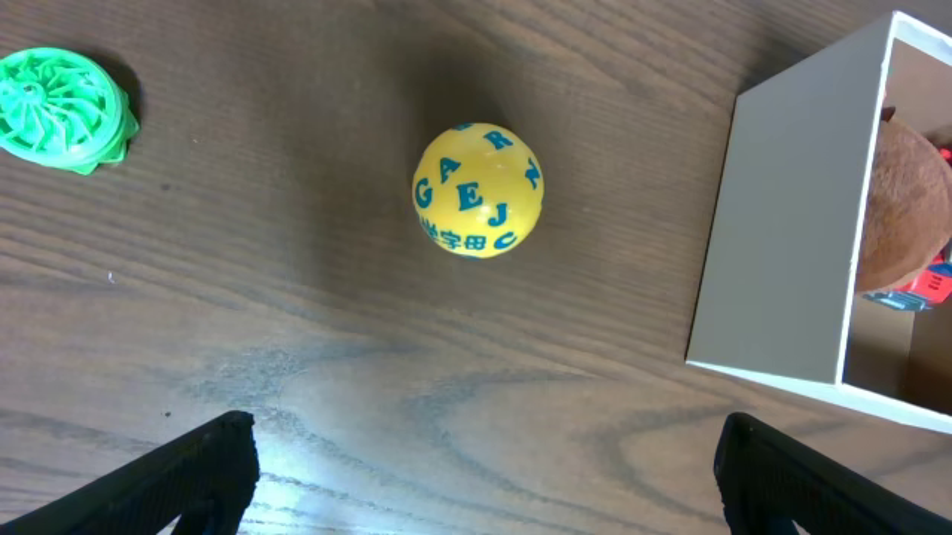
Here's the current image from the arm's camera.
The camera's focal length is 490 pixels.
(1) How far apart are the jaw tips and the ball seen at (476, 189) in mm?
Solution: about 136 millimeters
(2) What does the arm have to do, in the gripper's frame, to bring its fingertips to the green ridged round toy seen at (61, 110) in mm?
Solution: 181 millimeters to the left, 42 millimeters up and 146 millimeters forward
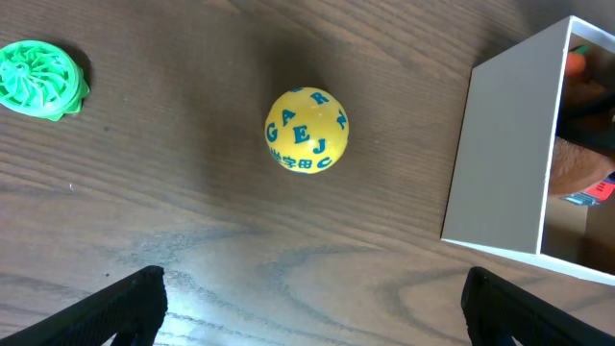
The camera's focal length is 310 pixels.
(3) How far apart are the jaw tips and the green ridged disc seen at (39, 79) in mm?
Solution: about 237 millimeters
